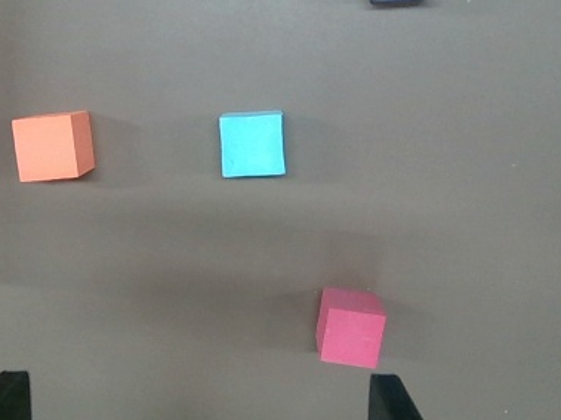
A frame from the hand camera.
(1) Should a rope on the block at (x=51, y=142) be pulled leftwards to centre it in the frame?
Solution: No.
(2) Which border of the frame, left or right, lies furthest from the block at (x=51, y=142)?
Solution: Right.
